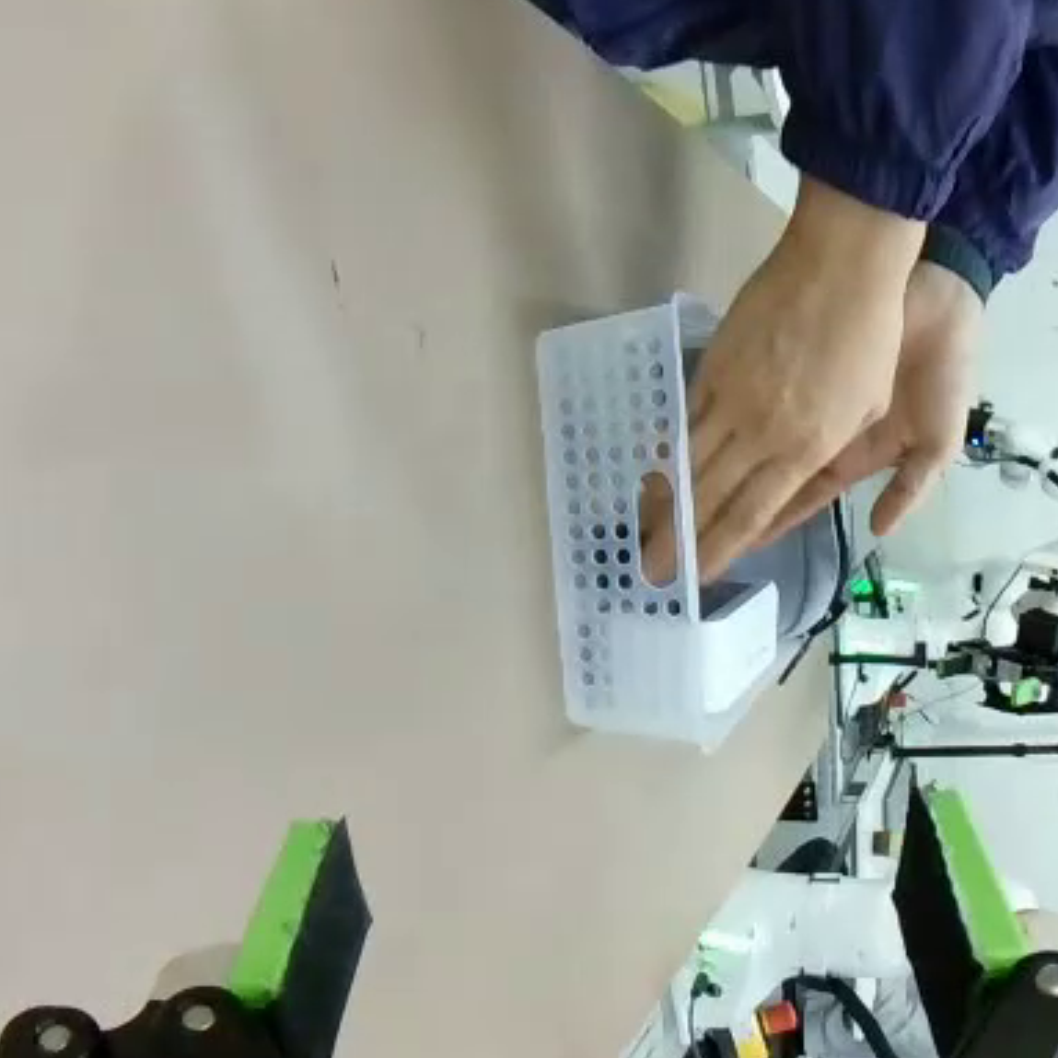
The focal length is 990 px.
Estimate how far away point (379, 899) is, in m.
0.348
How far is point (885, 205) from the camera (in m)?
0.382
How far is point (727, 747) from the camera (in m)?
0.753
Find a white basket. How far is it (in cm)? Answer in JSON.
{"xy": [667, 664], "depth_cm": 46.6}
